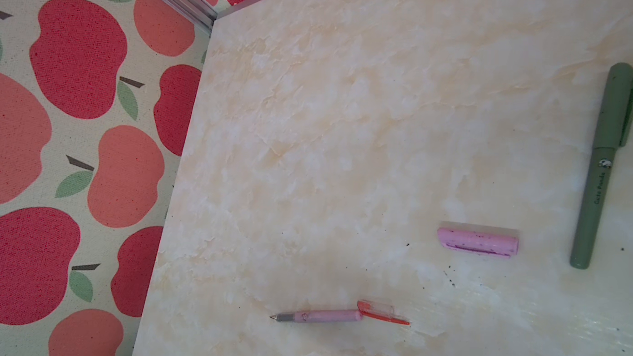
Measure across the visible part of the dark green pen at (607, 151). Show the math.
Real size ≈ 13.8 cm
Edges: (582, 268), (627, 64)
Size in the image = √((627 − 582)² + (268 − 64)²) = 209 px
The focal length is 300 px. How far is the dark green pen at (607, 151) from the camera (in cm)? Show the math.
Depth = focal length × real size ÷ size in the image = 300 × 13.8 ÷ 209 = 19.8 cm
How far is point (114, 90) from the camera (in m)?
0.57
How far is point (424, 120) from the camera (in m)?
0.31
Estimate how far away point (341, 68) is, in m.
0.39
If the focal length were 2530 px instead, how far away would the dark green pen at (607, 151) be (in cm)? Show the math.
Depth = focal length × real size ÷ size in the image = 2530 × 13.8 ÷ 209 = 167.1 cm
